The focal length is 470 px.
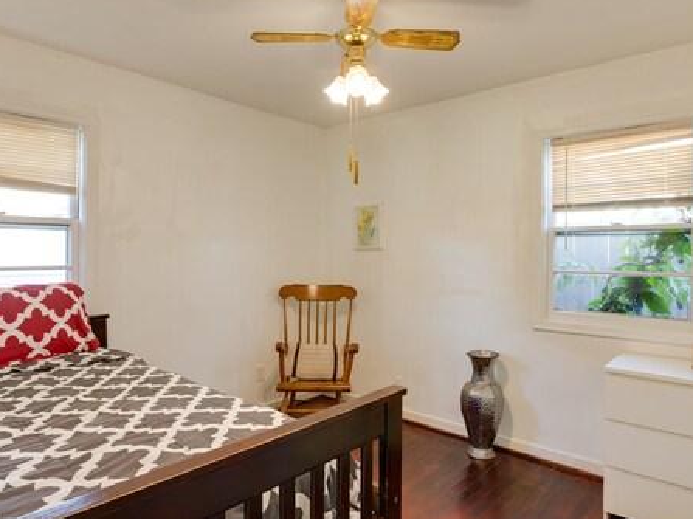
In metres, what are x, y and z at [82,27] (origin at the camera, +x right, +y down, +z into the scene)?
(-1.35, -1.20, 2.34)

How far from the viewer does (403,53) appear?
8.67 ft

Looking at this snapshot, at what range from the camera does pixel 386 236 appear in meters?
3.82

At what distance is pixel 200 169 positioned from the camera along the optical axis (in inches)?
132

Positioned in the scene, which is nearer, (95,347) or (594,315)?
(95,347)

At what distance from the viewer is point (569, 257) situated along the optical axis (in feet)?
9.95

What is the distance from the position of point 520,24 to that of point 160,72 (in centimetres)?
215

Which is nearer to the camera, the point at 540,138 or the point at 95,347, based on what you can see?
the point at 95,347

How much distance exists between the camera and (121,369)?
2.22 meters

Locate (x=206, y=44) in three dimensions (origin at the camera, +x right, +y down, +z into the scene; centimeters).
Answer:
(-77, -119, 252)

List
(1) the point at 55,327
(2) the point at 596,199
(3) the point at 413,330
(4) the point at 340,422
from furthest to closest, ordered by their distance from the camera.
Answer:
(3) the point at 413,330, (2) the point at 596,199, (1) the point at 55,327, (4) the point at 340,422

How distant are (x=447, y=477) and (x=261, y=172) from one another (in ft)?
8.44

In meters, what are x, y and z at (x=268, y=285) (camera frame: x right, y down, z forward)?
(-0.64, 0.21, 3.88)

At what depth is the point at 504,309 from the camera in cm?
320

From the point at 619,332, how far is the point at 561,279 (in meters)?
0.46

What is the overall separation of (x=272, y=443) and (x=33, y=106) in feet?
8.16

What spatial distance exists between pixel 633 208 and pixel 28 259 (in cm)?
351

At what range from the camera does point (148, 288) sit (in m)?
3.07

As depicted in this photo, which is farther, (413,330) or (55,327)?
(413,330)

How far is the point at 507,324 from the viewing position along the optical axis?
10.4 ft

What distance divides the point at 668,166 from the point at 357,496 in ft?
8.16

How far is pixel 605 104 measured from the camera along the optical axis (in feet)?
9.18

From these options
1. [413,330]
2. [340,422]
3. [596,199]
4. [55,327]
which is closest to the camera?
[340,422]
